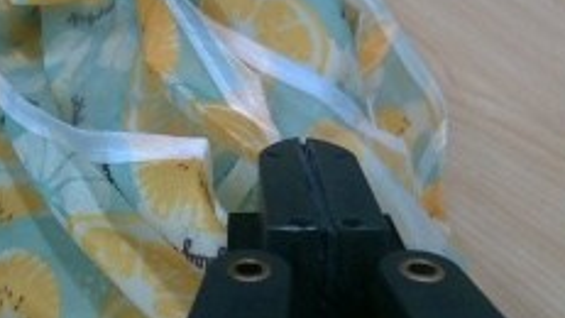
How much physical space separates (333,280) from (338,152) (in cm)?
4.1

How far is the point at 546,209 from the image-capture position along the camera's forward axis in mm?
244

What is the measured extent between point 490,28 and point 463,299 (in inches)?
11.43

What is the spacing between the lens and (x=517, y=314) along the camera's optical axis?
0.215 metres

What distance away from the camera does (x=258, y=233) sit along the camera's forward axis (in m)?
0.090

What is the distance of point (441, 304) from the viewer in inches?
2.55

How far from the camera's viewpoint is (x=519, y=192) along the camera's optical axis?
0.250 metres

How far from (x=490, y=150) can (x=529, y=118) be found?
1.29 inches

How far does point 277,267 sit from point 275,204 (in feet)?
0.055

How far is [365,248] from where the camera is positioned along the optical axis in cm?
8.1

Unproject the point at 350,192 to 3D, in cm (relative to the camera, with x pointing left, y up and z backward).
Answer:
(-1.2, -0.6, -9.2)

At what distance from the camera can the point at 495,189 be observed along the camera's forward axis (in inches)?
9.86

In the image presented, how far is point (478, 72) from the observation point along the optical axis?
0.299 meters

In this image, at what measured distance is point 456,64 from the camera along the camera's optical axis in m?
0.302

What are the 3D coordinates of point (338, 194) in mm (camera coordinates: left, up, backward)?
(-9, -6, -90)

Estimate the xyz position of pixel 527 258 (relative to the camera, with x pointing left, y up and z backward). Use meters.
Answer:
(-0.103, -0.042, -0.229)
